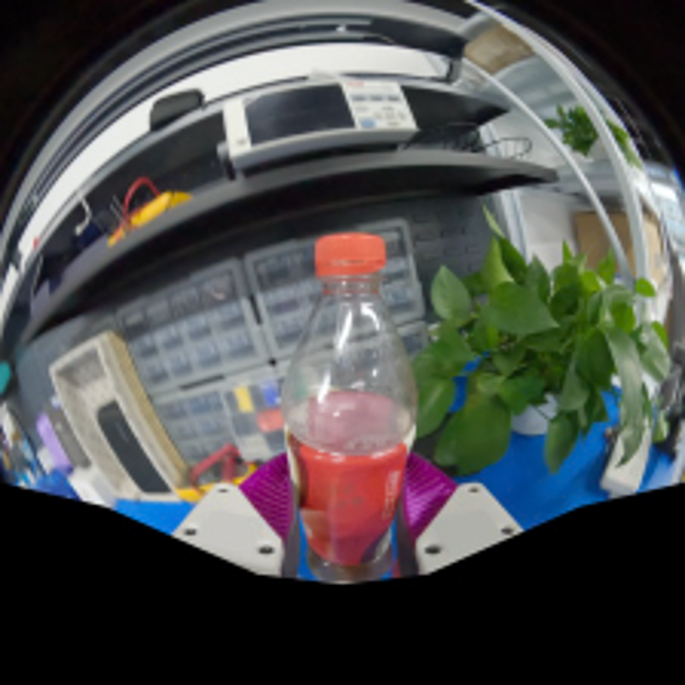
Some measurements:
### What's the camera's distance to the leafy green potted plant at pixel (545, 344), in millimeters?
approximately 248 mm

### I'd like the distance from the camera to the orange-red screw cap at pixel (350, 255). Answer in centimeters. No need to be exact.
approximately 9 cm

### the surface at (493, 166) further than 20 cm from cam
yes

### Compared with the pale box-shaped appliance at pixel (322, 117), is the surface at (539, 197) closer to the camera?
no

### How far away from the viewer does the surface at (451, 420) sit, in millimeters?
approximately 281 mm

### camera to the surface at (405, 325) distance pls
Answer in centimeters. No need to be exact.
approximately 48 cm

